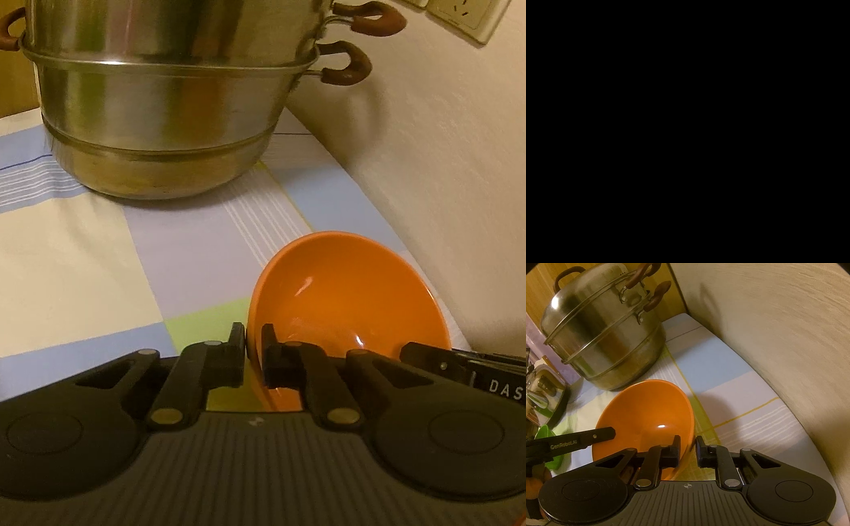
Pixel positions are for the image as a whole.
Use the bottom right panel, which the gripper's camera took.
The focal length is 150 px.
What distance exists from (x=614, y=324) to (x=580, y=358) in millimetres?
110

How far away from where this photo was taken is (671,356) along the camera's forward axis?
0.358 meters

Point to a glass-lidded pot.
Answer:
[542,392]

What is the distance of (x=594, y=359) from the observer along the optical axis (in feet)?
0.867

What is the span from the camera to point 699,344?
346 mm

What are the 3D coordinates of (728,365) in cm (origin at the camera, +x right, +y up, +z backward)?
(8.0, 7.1, -28.4)

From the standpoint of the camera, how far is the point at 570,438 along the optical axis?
129 mm

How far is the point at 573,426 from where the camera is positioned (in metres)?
0.360

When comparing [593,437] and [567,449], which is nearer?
[567,449]

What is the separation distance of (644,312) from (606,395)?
0.241m

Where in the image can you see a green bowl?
[545,431]

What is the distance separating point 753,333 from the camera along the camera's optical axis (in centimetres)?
21.2

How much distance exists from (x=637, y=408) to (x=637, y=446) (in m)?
0.055

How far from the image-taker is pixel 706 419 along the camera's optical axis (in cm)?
23.8

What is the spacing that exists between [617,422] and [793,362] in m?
0.251

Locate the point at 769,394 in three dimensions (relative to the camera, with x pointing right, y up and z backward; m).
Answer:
(0.134, 0.011, -0.221)

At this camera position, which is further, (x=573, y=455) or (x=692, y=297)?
(x=692, y=297)

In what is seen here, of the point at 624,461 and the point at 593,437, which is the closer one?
the point at 624,461

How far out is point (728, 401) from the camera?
0.242m
